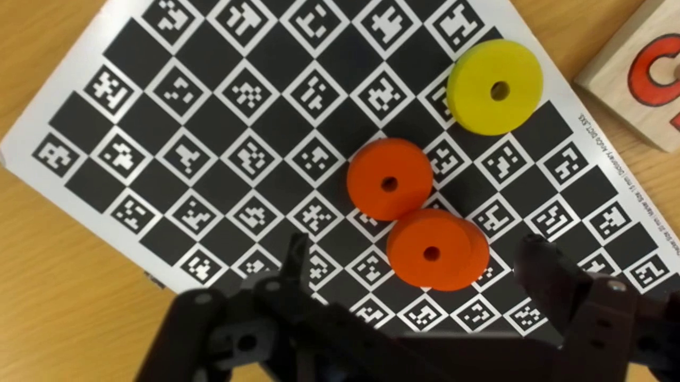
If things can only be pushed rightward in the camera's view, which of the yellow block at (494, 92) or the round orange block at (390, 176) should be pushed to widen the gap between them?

The yellow block.

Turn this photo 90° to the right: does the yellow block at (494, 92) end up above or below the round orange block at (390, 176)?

Below.

